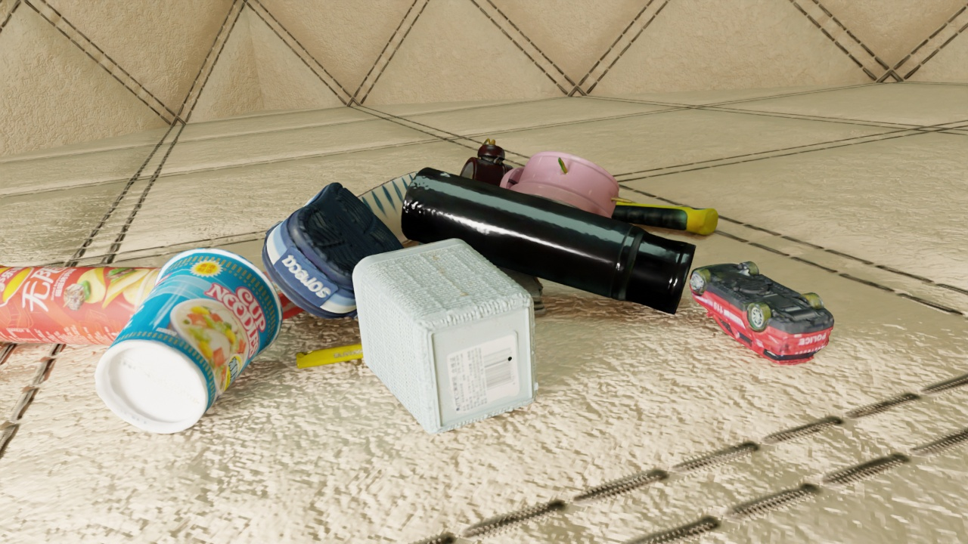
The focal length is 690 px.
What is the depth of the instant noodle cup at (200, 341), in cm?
47.8
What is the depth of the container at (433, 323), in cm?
45.7
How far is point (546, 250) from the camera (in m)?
0.567
